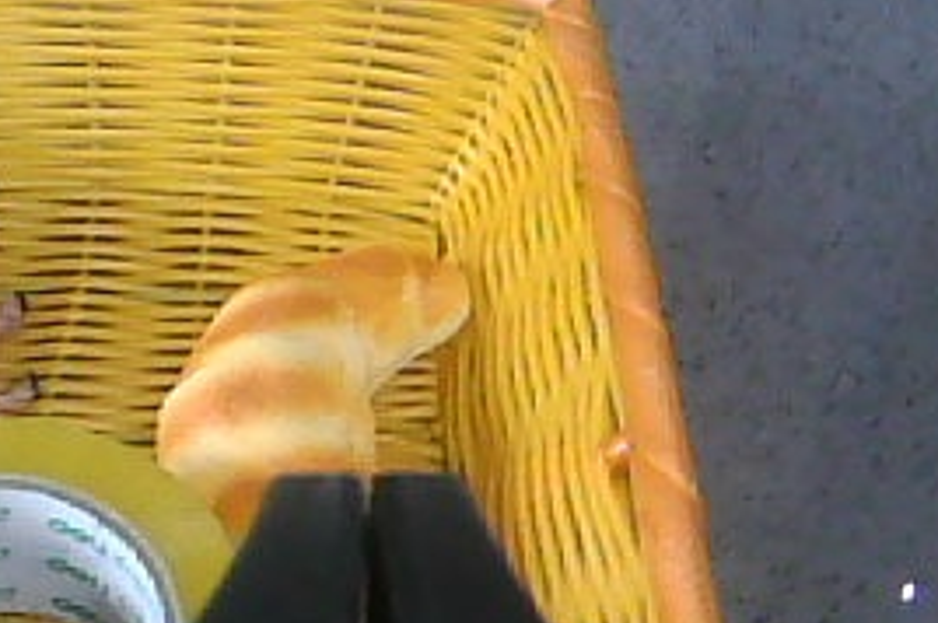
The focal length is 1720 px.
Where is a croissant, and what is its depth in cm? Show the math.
Position in the image: (278, 386)
Opposite edges: (216, 319), (373, 418)
Size in the image = √((373 - 216)² + (418 - 319)²) = 186 px
Physical size ≈ 4.4 cm
Depth = focal length · physical size / size in the image = 1720 · 4.4 / 186 = 40.7 cm
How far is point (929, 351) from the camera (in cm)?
46.4
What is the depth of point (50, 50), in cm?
45.6
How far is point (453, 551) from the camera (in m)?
0.099
